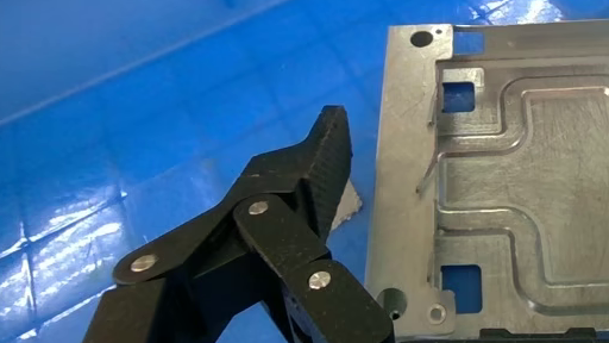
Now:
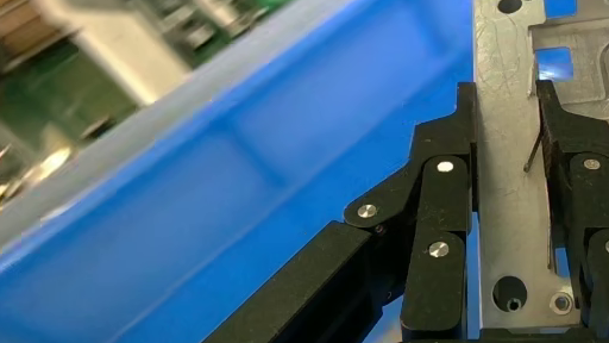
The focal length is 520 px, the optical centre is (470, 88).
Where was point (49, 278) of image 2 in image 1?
out of view
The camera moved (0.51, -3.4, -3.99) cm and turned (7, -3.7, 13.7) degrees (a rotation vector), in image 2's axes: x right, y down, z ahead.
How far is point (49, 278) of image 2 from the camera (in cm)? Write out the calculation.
In image 1: out of view, so can't triangulate
Depth by eye ≈ 20.5 cm
